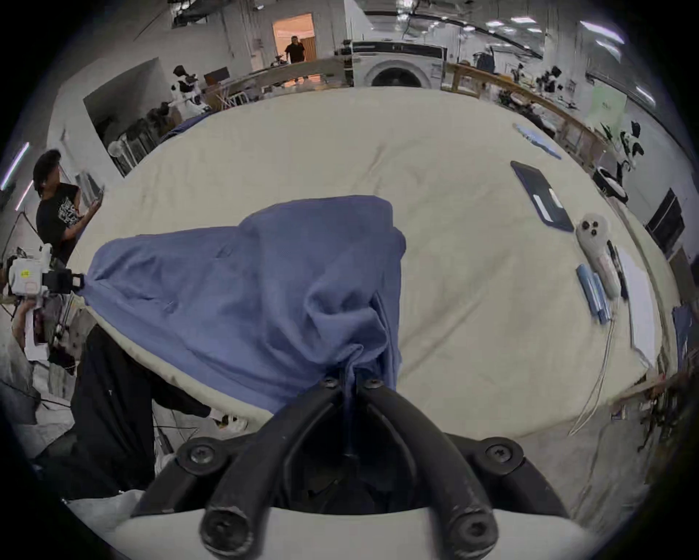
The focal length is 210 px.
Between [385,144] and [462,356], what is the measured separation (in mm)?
344

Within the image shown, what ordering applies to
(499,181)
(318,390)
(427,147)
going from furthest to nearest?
(427,147) > (499,181) > (318,390)

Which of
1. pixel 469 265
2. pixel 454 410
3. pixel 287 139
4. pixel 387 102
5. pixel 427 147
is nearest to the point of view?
pixel 454 410

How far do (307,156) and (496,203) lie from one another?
302mm

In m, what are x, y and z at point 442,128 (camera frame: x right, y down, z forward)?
(0.207, -0.339, 0.351)

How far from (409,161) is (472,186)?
102 mm

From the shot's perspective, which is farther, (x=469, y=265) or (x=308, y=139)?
(x=308, y=139)

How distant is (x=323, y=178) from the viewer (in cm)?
26.9

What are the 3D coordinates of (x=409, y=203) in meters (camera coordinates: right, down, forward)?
(0.071, -0.091, 0.229)

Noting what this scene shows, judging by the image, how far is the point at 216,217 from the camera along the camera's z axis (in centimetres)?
25.4

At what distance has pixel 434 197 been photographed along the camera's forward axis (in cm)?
23.2

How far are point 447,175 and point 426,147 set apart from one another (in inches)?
3.69

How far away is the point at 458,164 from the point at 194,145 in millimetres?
779

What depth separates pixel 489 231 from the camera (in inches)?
7.87

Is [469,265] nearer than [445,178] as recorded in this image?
Yes

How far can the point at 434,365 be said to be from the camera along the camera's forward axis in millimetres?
147

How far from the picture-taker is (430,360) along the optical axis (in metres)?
0.150

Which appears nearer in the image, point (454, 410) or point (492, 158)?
point (454, 410)

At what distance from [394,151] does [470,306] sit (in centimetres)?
27.1

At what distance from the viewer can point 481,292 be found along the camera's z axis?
168mm

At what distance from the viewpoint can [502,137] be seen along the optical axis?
1.136 feet

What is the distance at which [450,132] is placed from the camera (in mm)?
338

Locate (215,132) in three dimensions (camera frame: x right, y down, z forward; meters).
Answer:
(-0.474, -0.522, 0.505)
